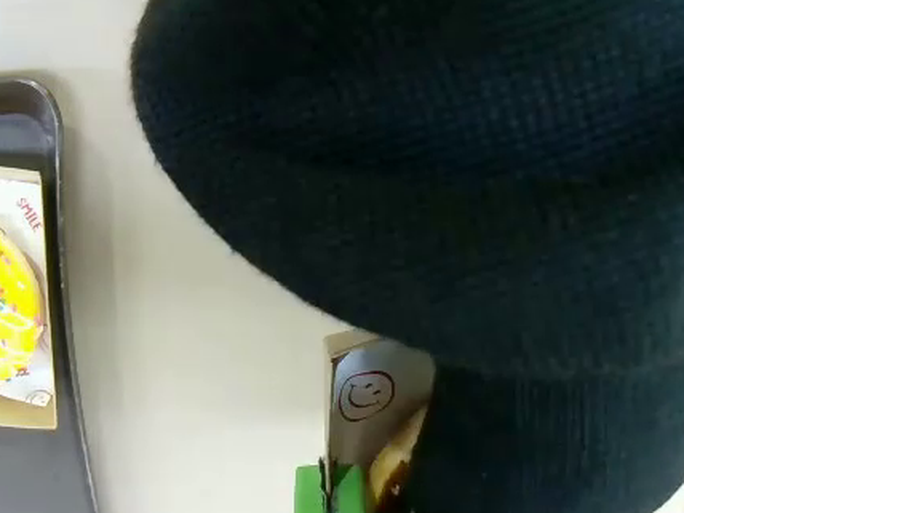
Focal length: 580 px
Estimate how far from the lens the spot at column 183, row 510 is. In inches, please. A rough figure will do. The spot at column 183, row 510 sits about 14 inches away.
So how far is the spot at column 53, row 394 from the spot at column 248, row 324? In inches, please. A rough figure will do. roughly 5 inches
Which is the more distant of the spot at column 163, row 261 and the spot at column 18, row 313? The spot at column 163, row 261 is further away.
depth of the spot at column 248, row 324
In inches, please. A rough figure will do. 13 inches from the camera.
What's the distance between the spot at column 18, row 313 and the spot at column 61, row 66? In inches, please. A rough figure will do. Just about 5 inches.
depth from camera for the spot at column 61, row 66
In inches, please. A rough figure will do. Close to 11 inches.
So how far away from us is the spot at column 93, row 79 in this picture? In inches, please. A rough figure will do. 11 inches, roughly.
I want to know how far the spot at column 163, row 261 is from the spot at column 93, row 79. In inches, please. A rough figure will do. Around 4 inches.
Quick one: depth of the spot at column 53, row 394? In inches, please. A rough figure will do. Depth: 12 inches.
